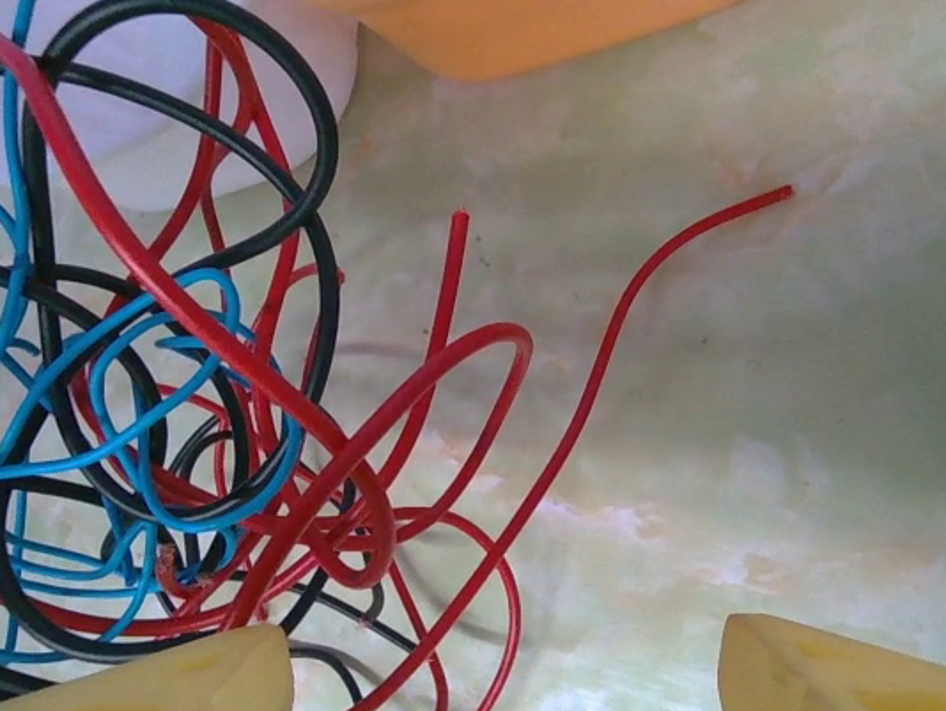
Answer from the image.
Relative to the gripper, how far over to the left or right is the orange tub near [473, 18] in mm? left by 7 millimetres
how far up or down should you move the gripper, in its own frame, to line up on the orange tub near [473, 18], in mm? up by 84 millimetres
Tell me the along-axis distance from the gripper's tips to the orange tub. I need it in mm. 136 millimetres
